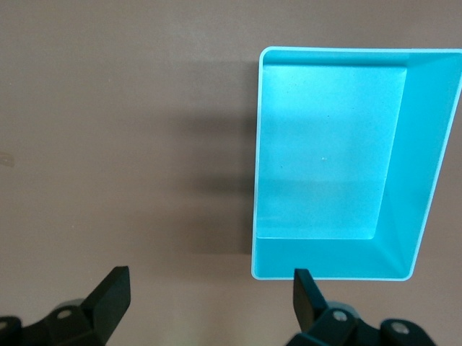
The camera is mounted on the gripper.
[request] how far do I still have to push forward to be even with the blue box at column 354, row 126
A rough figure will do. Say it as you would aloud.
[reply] Twenty-nine centimetres.
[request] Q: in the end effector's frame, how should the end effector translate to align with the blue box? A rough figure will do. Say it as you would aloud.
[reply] Twenty-one centimetres to the right, ten centimetres up.
